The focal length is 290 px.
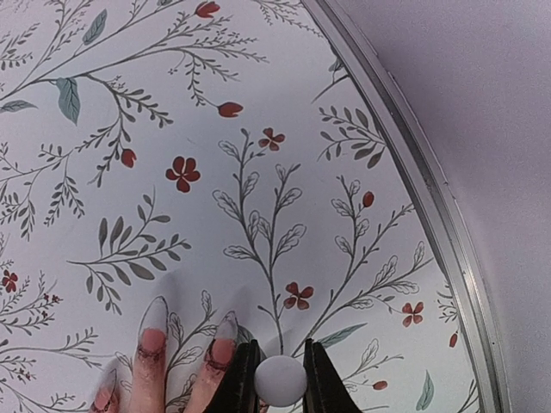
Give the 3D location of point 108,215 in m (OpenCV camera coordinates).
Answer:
(-0.083, 0.005, 0.129)

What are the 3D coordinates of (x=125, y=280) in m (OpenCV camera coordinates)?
(-0.073, 0.037, 0.126)

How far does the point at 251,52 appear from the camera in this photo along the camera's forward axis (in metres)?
0.15

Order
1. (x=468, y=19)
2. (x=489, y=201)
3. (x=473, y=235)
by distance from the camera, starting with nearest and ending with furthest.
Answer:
(x=468, y=19), (x=489, y=201), (x=473, y=235)

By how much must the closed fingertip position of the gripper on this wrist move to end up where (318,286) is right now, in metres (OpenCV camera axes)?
(0.018, -0.014, 0.039)

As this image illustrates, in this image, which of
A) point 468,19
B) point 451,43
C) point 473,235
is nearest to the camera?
point 468,19

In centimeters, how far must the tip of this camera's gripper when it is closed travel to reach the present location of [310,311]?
4.0

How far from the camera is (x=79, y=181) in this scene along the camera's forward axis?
0.426 feet

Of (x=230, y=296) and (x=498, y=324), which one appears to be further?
(x=498, y=324)

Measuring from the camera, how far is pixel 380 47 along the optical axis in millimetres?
199

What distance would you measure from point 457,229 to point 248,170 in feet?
0.54

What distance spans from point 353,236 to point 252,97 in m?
0.09

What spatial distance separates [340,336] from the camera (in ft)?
0.43

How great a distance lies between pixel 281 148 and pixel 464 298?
15.5 centimetres

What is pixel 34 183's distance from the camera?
0.13 metres

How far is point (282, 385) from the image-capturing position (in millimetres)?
66

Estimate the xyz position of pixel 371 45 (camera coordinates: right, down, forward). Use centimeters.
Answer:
(7.7, -13.0, 20.6)

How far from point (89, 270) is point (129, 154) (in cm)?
6.3

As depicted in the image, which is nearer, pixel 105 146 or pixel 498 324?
pixel 105 146

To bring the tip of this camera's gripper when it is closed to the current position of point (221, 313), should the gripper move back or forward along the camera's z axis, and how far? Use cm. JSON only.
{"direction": "forward", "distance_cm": 3.4}

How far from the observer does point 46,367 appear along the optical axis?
11.3 centimetres

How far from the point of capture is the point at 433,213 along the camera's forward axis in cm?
16.2

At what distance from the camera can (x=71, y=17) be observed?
14.3 centimetres

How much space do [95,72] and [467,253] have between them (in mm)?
284

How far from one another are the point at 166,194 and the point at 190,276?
0.132ft

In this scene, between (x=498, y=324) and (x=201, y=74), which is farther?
(x=498, y=324)

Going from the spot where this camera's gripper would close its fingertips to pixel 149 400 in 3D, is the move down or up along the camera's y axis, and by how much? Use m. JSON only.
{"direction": "down", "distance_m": 0.032}
